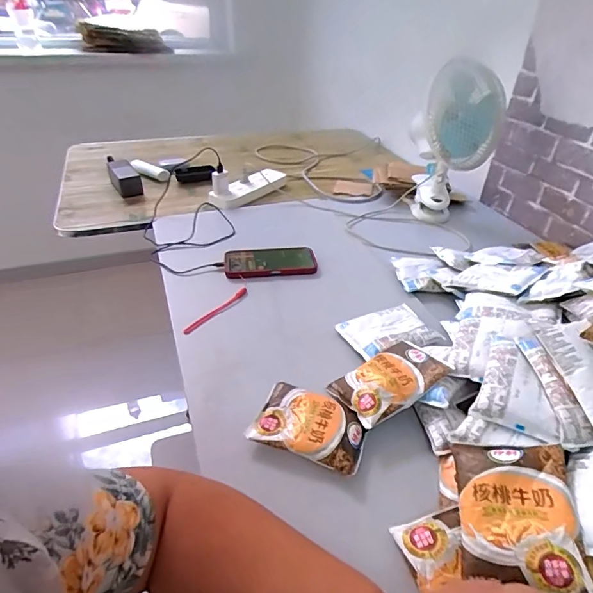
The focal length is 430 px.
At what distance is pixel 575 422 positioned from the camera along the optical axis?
0.41 meters

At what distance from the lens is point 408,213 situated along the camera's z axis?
39.76 inches

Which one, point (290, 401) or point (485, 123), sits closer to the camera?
point (290, 401)

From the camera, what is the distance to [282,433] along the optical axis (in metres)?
0.47

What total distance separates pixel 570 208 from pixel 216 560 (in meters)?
0.91

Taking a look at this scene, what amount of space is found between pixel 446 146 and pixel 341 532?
77.8cm

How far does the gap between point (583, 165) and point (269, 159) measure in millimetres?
890

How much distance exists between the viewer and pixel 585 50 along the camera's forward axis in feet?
2.62

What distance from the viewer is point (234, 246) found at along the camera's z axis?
84.7 cm

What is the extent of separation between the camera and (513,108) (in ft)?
3.18

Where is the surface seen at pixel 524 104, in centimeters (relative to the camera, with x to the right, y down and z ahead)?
(49.6, -41.8, 92.5)

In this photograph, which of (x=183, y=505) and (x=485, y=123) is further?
(x=485, y=123)

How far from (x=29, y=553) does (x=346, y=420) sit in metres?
0.33

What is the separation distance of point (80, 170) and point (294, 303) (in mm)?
918

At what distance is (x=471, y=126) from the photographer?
2.833 ft

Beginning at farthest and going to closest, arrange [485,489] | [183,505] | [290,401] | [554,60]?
[554,60] → [290,401] → [485,489] → [183,505]

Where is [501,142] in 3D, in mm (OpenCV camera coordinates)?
(473, -355, 981)

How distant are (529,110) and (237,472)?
93.4cm

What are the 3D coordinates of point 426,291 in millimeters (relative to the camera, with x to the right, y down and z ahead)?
(227, -8, 740)

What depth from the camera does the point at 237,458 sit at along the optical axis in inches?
18.51

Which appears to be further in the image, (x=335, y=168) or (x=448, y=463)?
(x=335, y=168)

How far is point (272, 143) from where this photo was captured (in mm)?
1437

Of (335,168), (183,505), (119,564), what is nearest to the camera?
(119,564)
